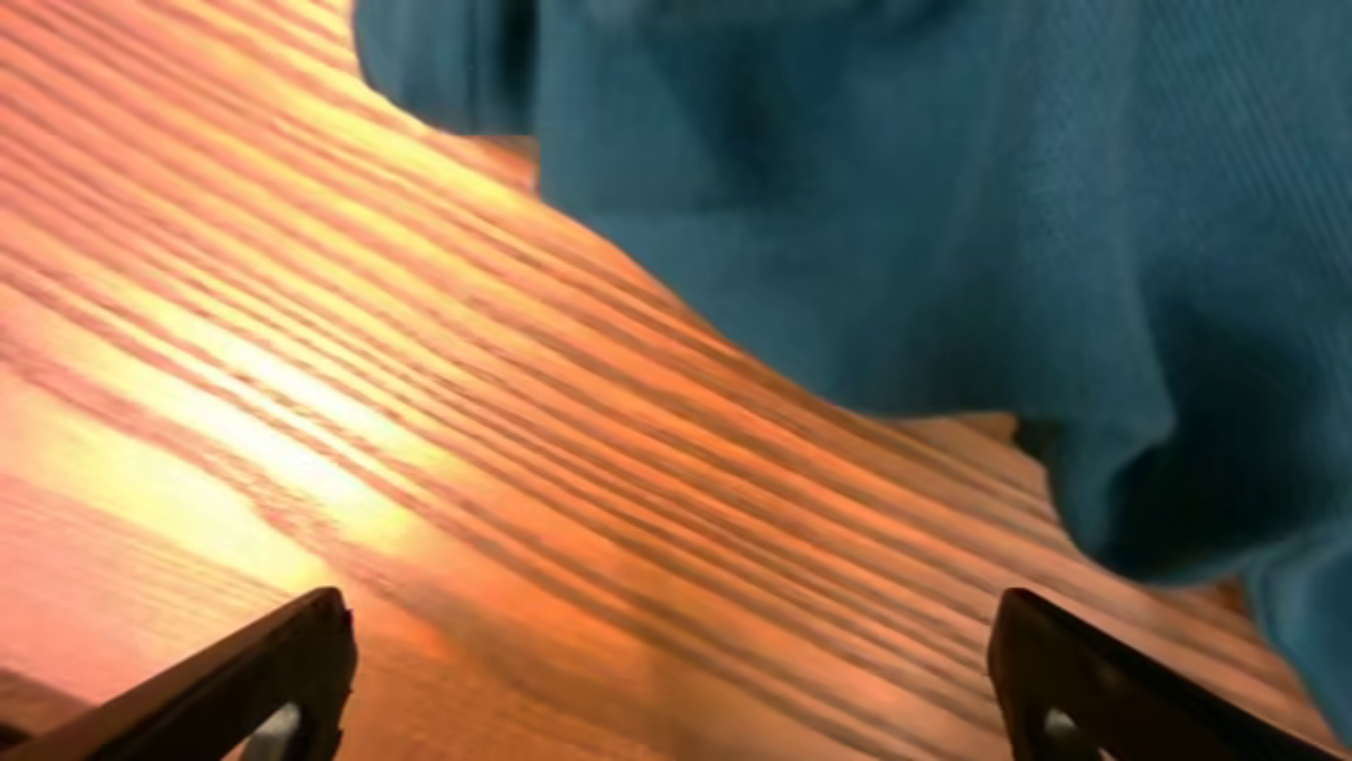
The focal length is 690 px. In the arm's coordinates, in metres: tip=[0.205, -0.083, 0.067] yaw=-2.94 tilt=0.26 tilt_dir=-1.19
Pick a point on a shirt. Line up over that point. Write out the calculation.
Shirt: at (953, 191)
Going straight down, the gripper lands at: (688, 451)
Error right in the image ≈ 0.059 m
Error up in the image ≈ 0.063 m
Image right, in the arm's axes = (cos(yaw), sin(yaw)) = (cos(-2.94), sin(-2.94)) = (-0.980, -0.200)
Image up, in the arm's axes = (-sin(yaw), cos(yaw)) = (0.200, -0.980)
Move = error right · image right + error up · image up = 0.059 · (-0.980, -0.200) + 0.063 · (0.200, -0.980) = (-0.045, -0.074) m
New position = tip + move = (0.205, -0.083) + (-0.045, -0.074) = (0.160, -0.157) m
Length of the move = √((-0.045)² + (-0.074)²) = 0.087 m
Lined up to begin with (within 0.02 m)? 0.087 ≥ 0.02, so no
